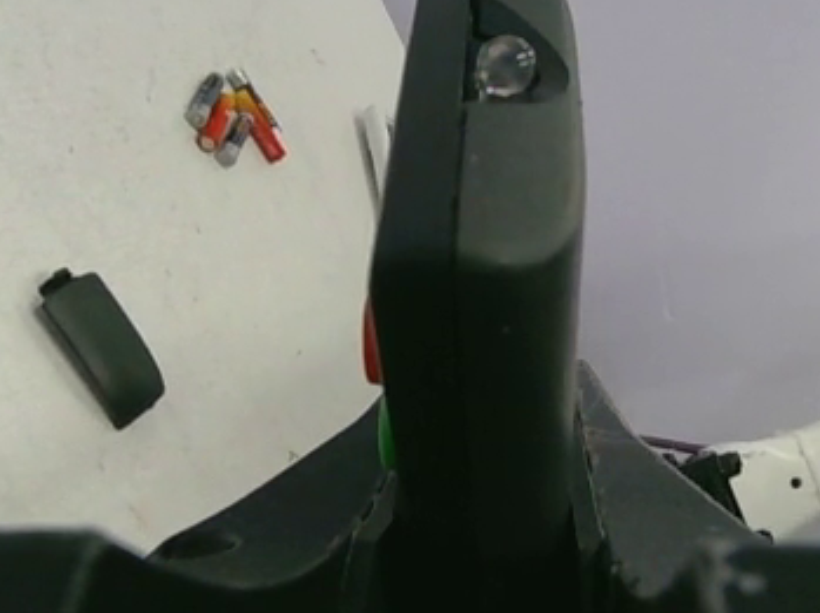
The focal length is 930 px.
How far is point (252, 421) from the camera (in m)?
0.414
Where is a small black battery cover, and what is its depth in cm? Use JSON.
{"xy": [88, 322], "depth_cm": 33.4}
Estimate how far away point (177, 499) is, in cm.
35.4
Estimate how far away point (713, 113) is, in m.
0.796
